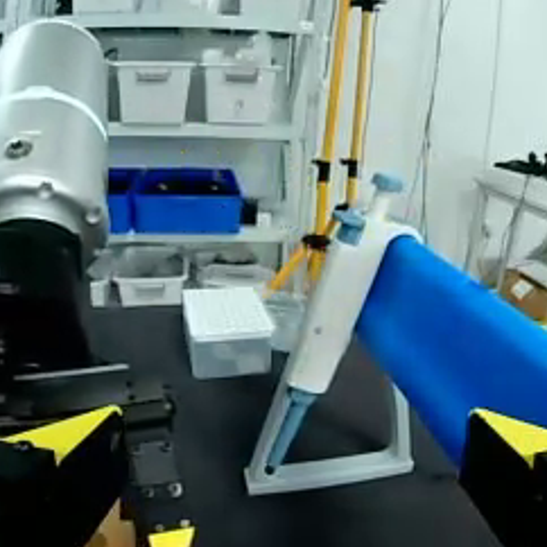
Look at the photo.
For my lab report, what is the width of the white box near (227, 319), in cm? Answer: About 10.8 centimeters.
